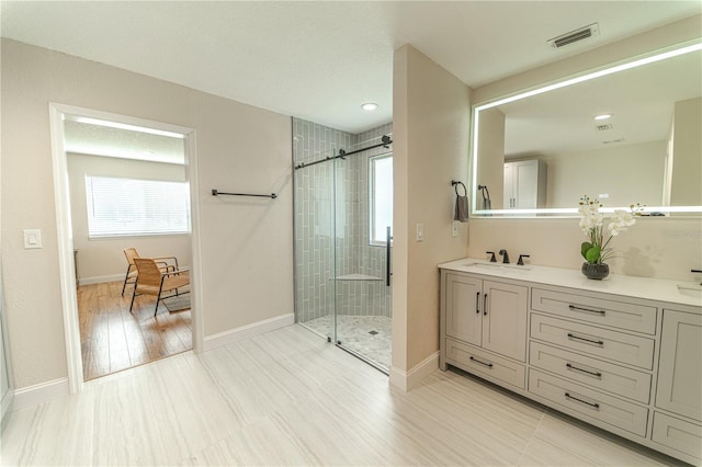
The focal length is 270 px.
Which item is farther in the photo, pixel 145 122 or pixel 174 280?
pixel 174 280

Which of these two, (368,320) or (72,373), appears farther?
(368,320)

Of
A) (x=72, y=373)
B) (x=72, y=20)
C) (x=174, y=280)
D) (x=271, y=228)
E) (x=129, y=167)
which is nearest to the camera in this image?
(x=72, y=20)

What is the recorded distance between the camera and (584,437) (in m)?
1.56

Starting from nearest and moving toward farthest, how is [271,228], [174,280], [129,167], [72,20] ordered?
[72,20] → [271,228] → [174,280] → [129,167]

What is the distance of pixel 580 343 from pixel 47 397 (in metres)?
3.47

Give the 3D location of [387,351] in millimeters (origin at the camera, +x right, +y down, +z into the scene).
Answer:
(348, 1118, 2605)

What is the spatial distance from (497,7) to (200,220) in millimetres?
2659

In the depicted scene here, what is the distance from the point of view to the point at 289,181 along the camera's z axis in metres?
3.14

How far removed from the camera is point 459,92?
234 cm

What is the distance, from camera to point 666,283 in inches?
64.8

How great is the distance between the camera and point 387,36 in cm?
177

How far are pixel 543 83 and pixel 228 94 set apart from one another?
266 cm

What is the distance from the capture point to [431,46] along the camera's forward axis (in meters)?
1.88

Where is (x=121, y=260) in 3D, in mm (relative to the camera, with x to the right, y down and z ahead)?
(-4666, 546, 5582)

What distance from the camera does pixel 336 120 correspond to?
3.21m

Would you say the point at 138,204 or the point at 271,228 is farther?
the point at 138,204

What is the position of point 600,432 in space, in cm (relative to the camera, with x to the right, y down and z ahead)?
(145, 116, 160)

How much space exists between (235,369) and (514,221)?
2.65m

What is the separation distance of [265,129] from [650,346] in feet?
10.9

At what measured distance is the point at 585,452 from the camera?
1467 mm

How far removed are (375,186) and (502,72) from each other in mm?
1532

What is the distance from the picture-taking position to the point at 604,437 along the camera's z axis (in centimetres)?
156
